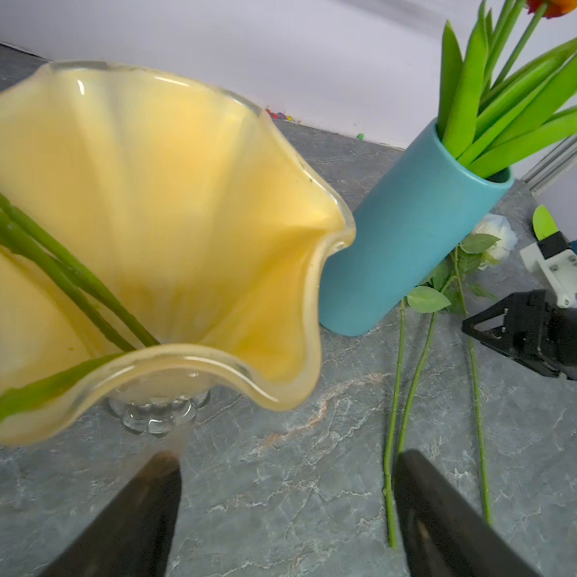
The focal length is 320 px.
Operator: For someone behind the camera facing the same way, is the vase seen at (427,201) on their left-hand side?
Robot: no
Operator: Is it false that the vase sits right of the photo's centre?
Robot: no
